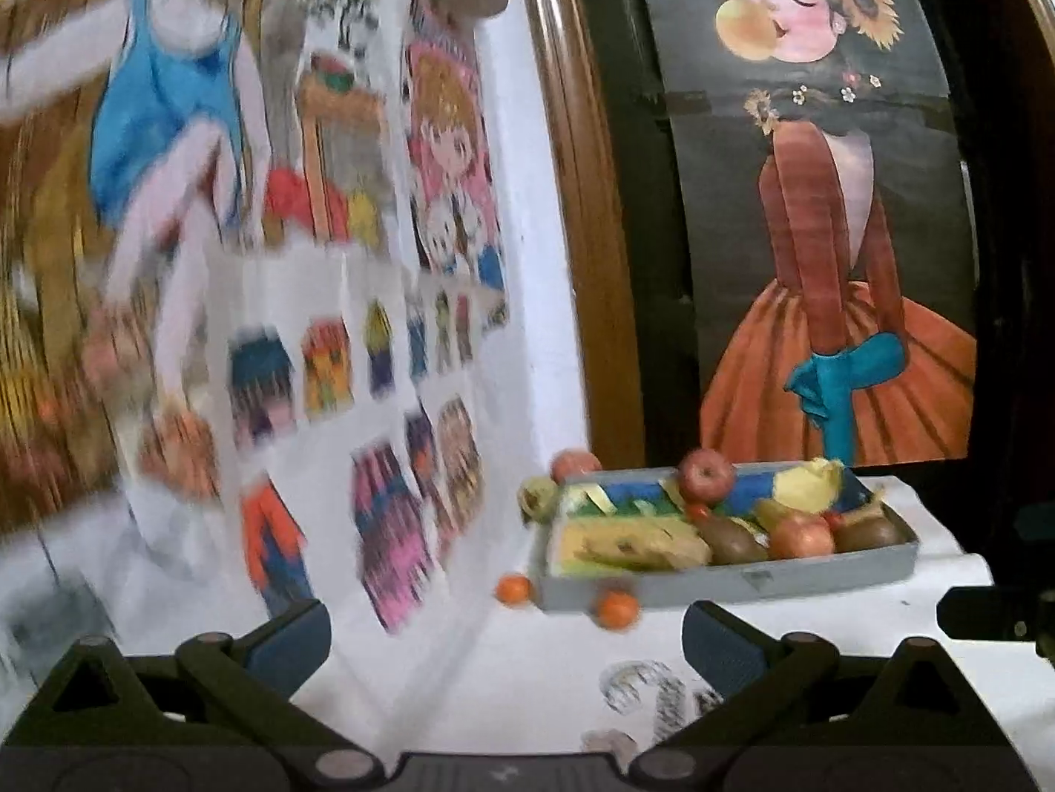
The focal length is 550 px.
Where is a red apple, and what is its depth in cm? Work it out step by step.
Location: (705, 473)
Opposite edges: (701, 503), (711, 449)
Span in pixels = sqrt((711 - 701)^2 + (503 - 449)^2) = 55 px
Actual span ≈ 6.3 cm
Depth = focal length * actual span / span in pixels = 550 * 6.3 / 55 = 63.0 cm
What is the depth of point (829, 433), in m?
0.884
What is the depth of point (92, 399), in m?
0.144
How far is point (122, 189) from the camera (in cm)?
14.3
